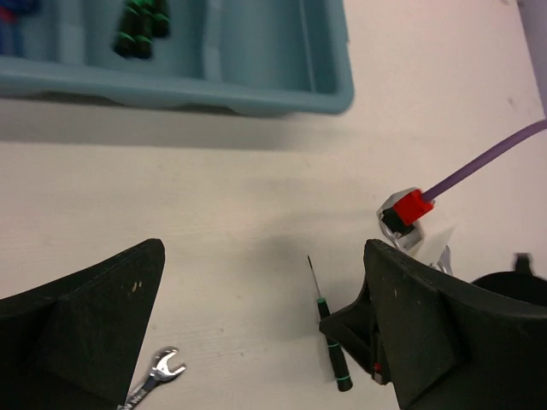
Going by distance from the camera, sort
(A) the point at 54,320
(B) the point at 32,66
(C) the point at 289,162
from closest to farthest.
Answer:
1. (A) the point at 54,320
2. (B) the point at 32,66
3. (C) the point at 289,162

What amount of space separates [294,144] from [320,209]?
8.4cm

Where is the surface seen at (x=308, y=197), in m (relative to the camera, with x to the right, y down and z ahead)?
(0.038, -0.014, 0.397)

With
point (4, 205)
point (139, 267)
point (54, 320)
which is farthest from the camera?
point (4, 205)

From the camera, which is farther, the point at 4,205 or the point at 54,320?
the point at 4,205

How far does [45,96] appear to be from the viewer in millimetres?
307

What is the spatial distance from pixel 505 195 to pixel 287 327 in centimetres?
44.1

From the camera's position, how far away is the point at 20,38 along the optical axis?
0.967 ft

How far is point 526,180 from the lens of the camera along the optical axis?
57.9cm

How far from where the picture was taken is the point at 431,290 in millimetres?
86

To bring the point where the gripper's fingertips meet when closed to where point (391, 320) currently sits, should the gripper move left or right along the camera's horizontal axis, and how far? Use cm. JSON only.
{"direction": "right", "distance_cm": 4.6}

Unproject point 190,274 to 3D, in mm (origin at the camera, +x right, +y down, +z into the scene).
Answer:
(-84, 64, 328)

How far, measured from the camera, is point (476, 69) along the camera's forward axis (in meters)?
0.588

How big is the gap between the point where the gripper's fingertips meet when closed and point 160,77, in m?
0.184

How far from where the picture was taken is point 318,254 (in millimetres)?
388

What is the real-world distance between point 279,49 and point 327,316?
311mm

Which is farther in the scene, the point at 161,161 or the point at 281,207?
the point at 281,207

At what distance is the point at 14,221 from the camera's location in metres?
0.279

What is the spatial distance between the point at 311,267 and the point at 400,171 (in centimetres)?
19.7

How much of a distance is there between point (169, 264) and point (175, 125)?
0.145m

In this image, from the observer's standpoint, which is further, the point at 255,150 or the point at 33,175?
the point at 255,150

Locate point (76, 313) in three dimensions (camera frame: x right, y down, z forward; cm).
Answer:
(-5.2, 2.7, 8.6)

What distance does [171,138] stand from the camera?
0.345 m

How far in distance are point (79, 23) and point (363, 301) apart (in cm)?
34.0

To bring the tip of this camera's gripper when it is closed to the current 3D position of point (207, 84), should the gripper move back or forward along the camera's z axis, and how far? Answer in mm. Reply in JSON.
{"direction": "forward", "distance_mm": 125}

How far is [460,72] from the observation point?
22.32 inches

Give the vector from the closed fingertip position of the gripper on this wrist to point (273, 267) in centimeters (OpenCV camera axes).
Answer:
(0.4, 4.7, 21.4)
